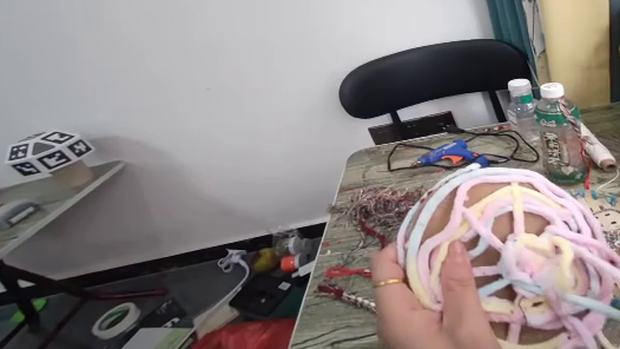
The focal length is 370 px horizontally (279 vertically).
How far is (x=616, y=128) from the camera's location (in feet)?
1.918

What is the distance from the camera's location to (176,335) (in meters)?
1.553

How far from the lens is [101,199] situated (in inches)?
60.07

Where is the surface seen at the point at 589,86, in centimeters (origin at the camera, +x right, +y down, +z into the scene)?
(57.9, -21.7, 63.9)

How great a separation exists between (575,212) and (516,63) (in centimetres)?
70.0

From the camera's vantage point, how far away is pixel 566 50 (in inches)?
22.33

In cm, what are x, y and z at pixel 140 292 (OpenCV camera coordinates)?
(-51.1, 46.7, 173.8)

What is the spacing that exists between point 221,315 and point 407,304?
1.368m

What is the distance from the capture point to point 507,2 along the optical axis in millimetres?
629

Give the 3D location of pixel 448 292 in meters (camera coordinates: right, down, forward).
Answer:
(0.078, 0.084, 0.229)

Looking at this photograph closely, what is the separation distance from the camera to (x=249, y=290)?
4.701ft

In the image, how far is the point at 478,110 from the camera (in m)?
1.045

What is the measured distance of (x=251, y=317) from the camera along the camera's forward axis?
139.7cm

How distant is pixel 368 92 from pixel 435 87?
16.1 centimetres

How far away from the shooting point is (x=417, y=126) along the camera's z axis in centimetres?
108.9
